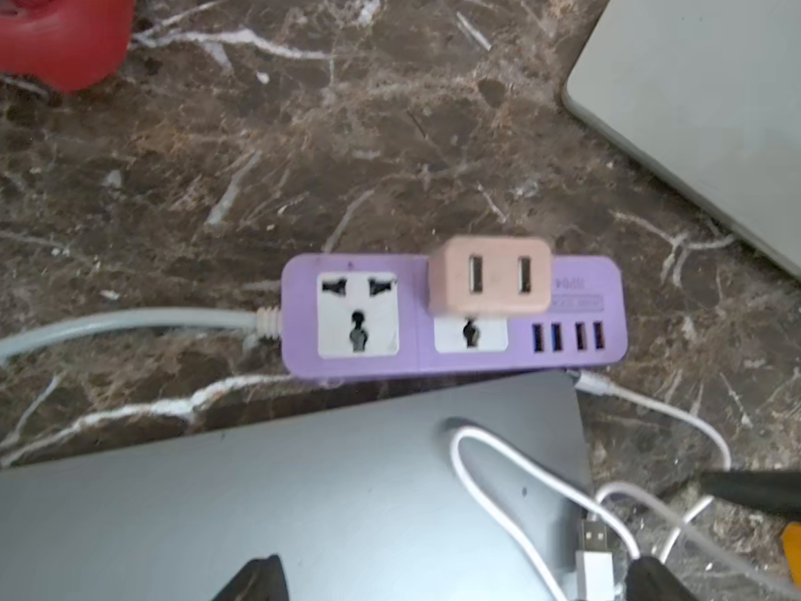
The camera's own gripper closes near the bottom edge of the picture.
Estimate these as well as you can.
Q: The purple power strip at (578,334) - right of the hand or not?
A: yes
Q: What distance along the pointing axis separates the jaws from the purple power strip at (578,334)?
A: 0.135m more.
